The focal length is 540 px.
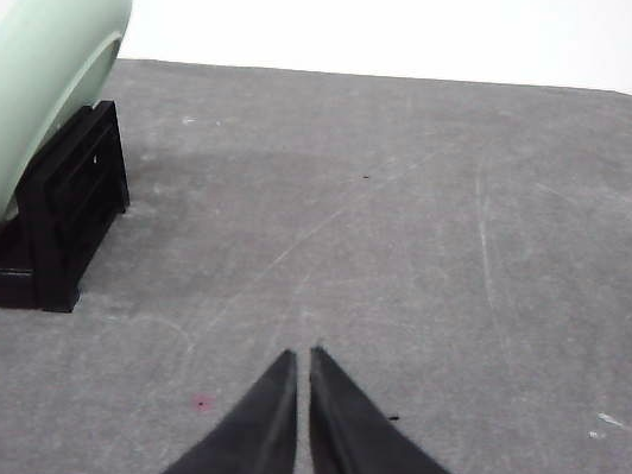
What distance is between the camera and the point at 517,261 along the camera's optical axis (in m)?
0.367

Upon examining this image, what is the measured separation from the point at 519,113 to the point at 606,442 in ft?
1.448

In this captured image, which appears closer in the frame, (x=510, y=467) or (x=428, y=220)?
(x=510, y=467)

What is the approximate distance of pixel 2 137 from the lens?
21.4 cm

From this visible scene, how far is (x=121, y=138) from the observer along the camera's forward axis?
0.485 meters

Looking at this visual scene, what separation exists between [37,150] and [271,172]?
0.695 ft

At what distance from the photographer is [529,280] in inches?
13.74

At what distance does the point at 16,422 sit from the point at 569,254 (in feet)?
1.136

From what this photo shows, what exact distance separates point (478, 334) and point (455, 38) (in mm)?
478

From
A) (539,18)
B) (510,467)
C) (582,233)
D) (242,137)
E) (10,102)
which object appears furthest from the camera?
(539,18)

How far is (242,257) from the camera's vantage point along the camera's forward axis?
0.348m

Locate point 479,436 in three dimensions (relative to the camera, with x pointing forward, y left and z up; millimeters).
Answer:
(246, -74, -91)

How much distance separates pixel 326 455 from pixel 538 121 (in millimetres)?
579

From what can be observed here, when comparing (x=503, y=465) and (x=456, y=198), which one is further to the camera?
(x=456, y=198)

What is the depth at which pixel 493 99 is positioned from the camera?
652 mm

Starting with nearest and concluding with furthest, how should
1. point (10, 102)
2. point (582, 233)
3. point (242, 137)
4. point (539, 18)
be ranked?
1. point (10, 102)
2. point (582, 233)
3. point (242, 137)
4. point (539, 18)

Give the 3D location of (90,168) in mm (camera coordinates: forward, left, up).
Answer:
(317, 134, 41)

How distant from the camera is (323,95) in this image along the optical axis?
61.8 cm

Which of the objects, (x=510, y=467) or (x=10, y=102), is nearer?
(x=10, y=102)

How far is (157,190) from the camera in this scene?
0.411 m

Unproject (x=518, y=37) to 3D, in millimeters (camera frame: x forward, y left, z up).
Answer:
(667, -247, 244)

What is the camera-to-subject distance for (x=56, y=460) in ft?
0.721

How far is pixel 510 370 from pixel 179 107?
41.9 centimetres
